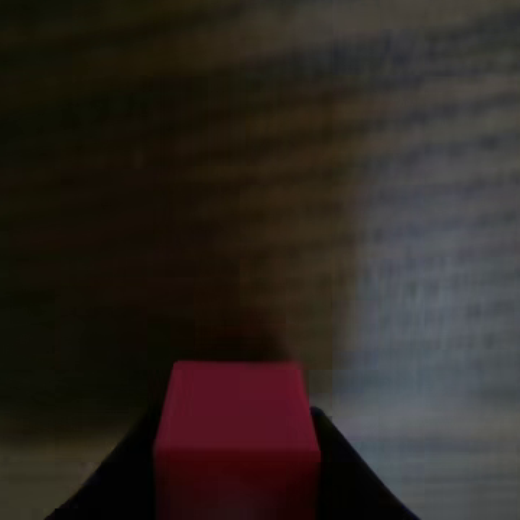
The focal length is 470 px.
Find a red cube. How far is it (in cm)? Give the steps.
Position in the image: (234, 448)
Endpoints: (156, 440), (315, 440)
Size in pixels = 315 - 156 = 159 px
Real size ~ 2.6 cm
Depth = focal length * real size / size in pixels = 470 * 2.6 / 159 = 7.7 cm
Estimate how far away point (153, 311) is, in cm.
10.3
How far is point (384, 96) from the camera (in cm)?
9.2
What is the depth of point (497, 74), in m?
0.091
